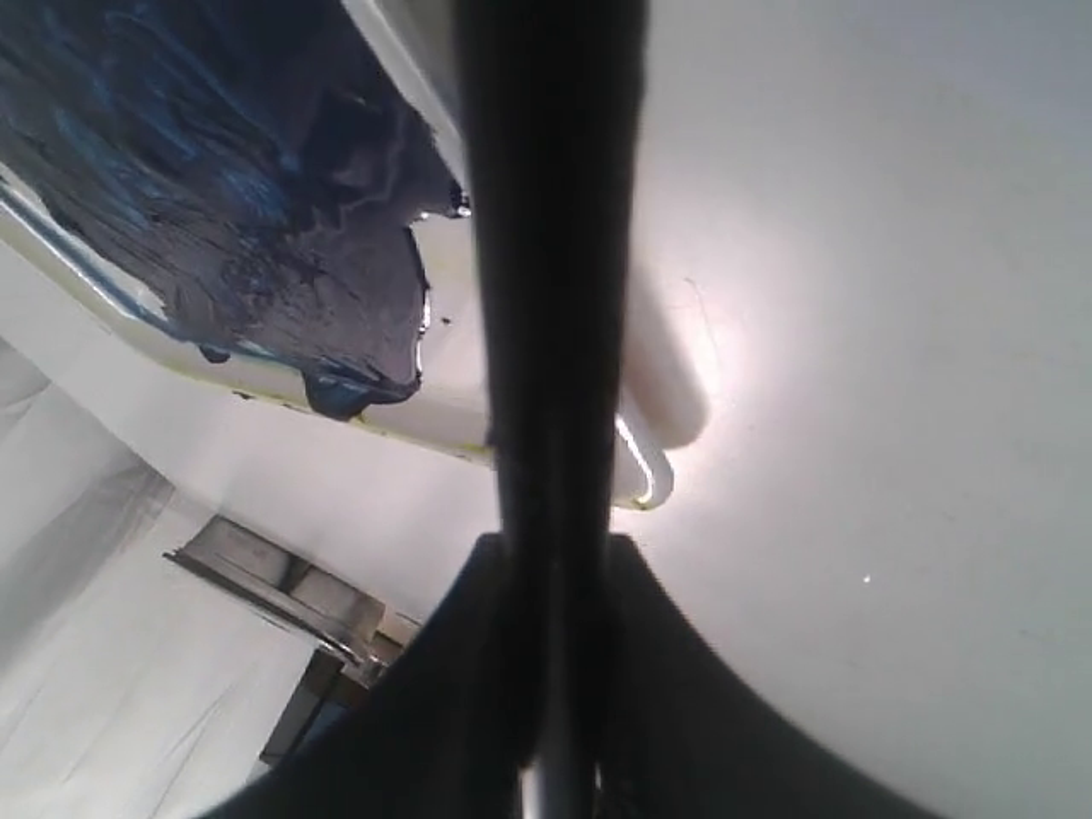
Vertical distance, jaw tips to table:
58 millimetres
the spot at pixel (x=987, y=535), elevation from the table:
0 millimetres
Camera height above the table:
83 millimetres
